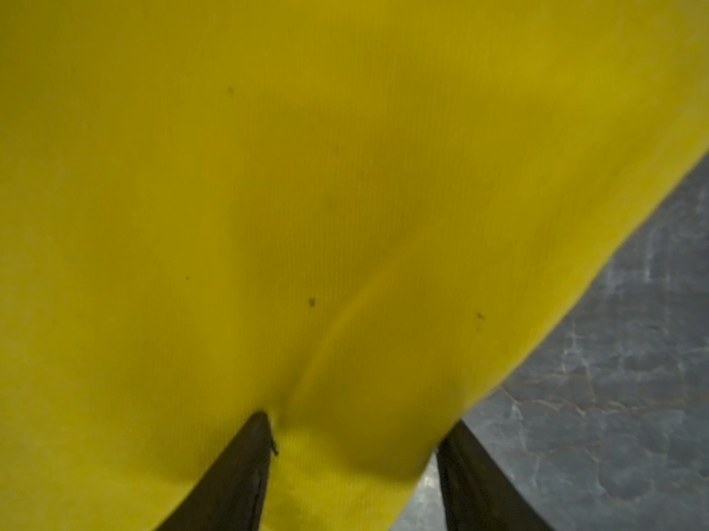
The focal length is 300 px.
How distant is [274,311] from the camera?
9.8 centimetres

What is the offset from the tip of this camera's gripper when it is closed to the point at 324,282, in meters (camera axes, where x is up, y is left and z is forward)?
(0.044, 0.007, 0.001)

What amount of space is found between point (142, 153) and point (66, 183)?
24 mm

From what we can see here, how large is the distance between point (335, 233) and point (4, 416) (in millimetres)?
123

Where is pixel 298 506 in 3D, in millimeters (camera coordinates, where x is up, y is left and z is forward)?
(-78, 19, 103)

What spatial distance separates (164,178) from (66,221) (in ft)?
0.106

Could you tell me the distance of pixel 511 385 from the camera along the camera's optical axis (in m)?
0.111

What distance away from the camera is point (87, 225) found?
3.45 inches

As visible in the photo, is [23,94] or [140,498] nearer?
[23,94]

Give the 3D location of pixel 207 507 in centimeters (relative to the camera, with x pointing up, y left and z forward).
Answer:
(-4.6, 3.0, 6.0)

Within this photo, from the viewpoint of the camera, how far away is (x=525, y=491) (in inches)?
4.63

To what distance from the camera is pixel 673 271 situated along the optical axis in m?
0.106

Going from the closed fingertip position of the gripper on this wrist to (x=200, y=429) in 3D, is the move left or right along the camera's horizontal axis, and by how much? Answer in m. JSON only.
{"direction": "left", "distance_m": 0.050}

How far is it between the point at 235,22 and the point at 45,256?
0.087m

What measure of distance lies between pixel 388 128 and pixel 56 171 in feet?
0.325

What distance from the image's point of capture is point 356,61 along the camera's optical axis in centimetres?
8.4

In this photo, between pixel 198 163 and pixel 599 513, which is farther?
pixel 599 513

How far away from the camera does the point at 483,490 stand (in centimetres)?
6.6

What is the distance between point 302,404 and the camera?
0.102 m

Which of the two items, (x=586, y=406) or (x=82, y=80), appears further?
(x=586, y=406)

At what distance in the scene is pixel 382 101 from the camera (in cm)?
8.7

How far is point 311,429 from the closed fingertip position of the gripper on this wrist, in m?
0.014

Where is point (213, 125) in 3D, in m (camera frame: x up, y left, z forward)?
(0.039, 0.042, 0.086)

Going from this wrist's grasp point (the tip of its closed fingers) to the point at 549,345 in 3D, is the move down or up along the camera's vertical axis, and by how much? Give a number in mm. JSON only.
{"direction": "up", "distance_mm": 23}
